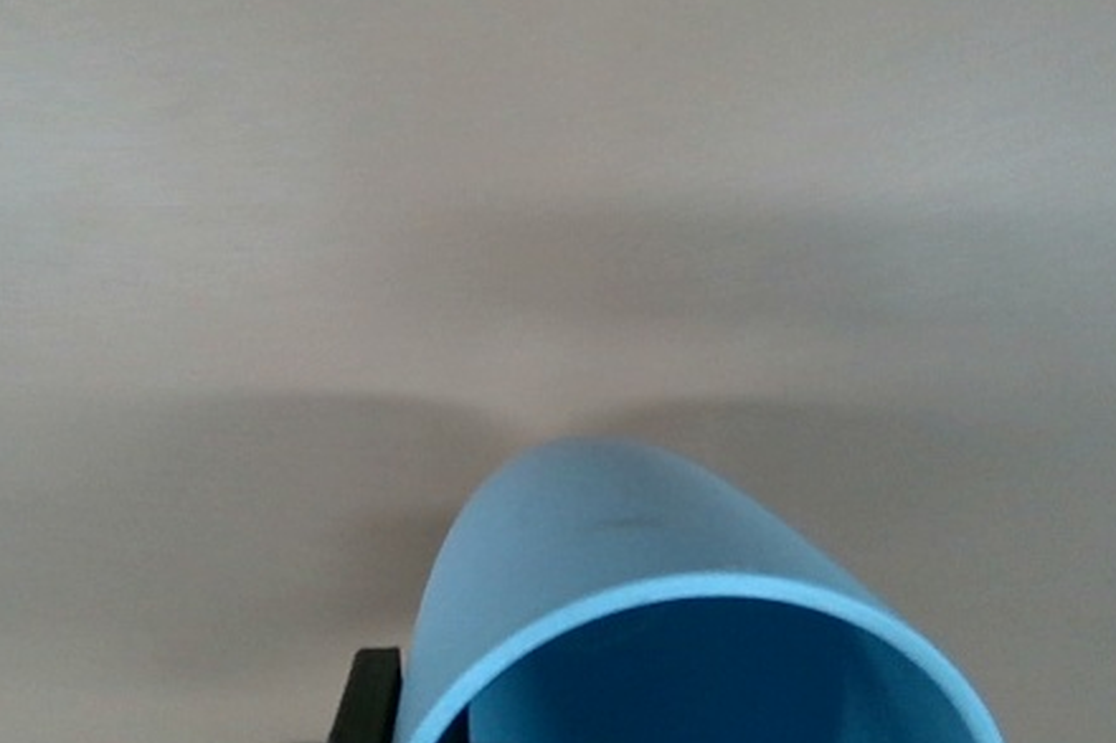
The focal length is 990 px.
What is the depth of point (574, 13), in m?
0.228
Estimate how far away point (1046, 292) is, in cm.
24.3
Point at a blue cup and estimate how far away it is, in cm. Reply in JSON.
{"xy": [762, 713], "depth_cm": 19.0}
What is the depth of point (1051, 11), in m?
0.233
